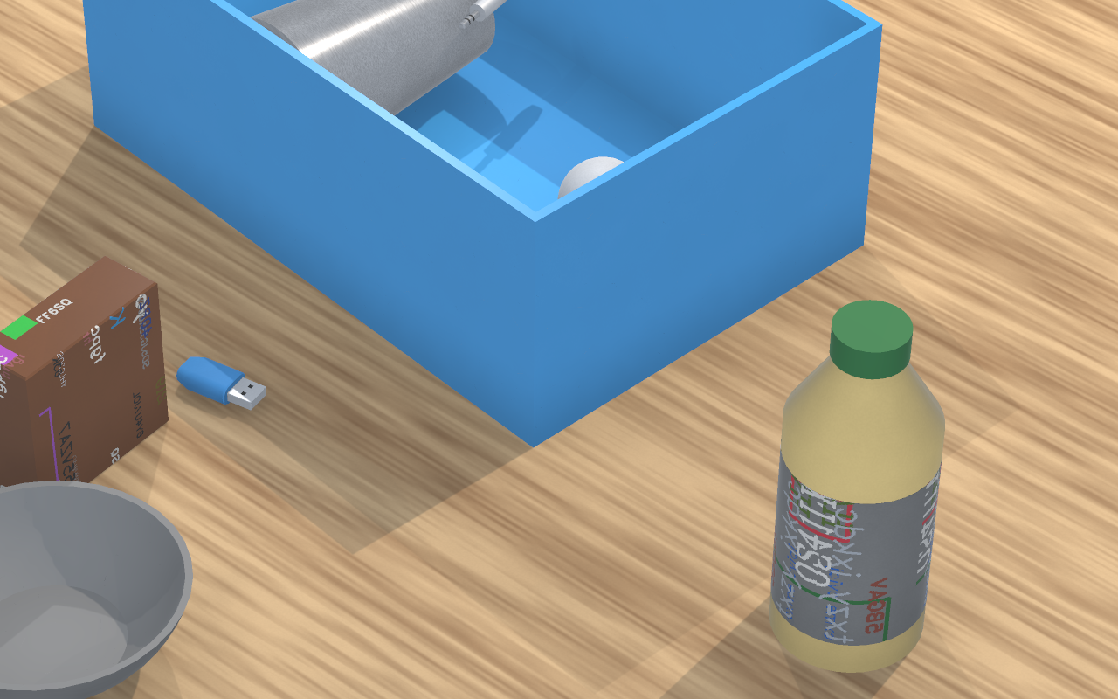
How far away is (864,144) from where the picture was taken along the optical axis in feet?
5.038

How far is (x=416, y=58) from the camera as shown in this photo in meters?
1.595

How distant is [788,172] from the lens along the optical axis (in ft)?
4.935

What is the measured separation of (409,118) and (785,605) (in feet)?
1.222

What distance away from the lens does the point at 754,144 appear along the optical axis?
1475 millimetres

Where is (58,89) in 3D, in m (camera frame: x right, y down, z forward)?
(-0.234, -0.122, 1.658)

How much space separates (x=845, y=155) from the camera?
1530mm

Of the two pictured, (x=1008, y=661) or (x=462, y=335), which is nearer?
(x=1008, y=661)

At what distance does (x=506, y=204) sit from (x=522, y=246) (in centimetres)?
1.8

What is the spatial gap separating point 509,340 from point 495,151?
0.635 feet

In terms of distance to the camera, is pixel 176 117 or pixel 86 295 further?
pixel 176 117

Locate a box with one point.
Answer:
[81, 377]

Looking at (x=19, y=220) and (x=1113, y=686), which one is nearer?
(x=1113, y=686)

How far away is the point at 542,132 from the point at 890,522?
372 mm

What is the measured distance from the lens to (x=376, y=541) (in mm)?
1429

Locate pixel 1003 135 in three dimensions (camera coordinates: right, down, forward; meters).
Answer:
(0.206, -0.099, 1.639)

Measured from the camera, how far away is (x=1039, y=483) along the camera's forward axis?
4.787ft

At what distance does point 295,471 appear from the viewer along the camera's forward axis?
1.460 metres
